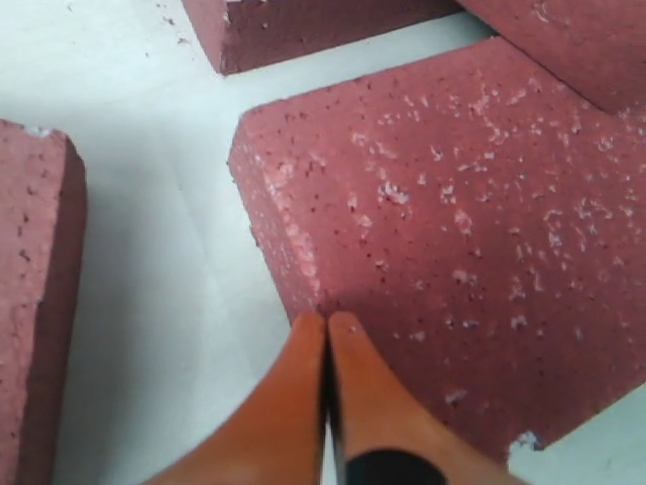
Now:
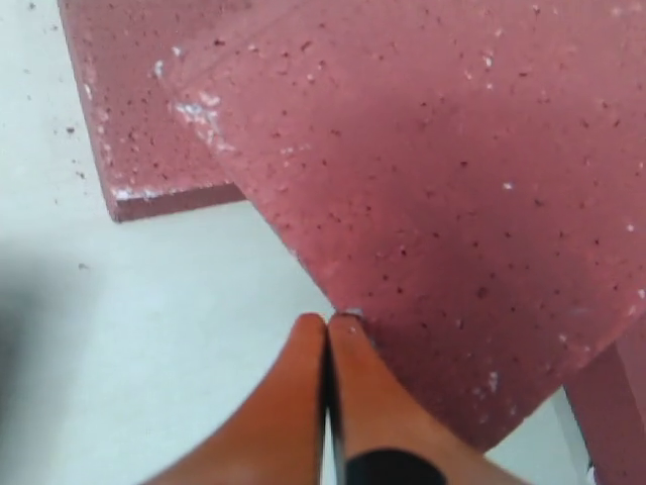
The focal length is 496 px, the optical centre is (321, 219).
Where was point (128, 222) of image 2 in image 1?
[235, 75]
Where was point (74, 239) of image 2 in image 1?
[176, 98]
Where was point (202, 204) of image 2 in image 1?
[319, 37]
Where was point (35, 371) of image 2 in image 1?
[161, 252]
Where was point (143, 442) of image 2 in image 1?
hidden
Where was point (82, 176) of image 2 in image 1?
[171, 22]
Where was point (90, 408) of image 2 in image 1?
[230, 292]
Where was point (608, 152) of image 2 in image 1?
out of view
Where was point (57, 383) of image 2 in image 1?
[187, 264]
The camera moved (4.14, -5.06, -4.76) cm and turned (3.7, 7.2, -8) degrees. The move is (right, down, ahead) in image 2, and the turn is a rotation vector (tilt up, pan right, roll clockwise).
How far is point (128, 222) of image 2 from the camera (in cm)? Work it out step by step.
Same point in image 1: (235, 75)
Lens distortion: small
Without the rotation = (235, 75) rotated by (-3.7, -7.2, 8) degrees = (190, 91)
Disparity in y = 91 - 222 = -131 px
Pixels from centre = 91 - 219 = -128 px
Depth = (focal length * move down - pixels from centre * move ahead) / disparity = (496 * (-5.06) - (-128) * (-4.76)) / (-131) = (-2509.76 - 609.28) / (-131) = -3119.04 / (-131) = 23.8 cm
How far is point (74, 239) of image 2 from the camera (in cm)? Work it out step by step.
Same point in image 1: (176, 98)
Lens distortion: small
Without the rotation = (176, 98) rotated by (-3.7, -7.2, 8) degrees = (125, 103)
Disparity in y = 103 - 239 = -136 px
Pixels from centre = 103 - 219 = -116 px
Depth = (focal length * move down - pixels from centre * move ahead) / disparity = (496 * (-5.06) - (-116) * (-4.76)) / (-136) = (-2509.76 - 552.16) / (-136) = -3061.92 / (-136) = 22.5 cm
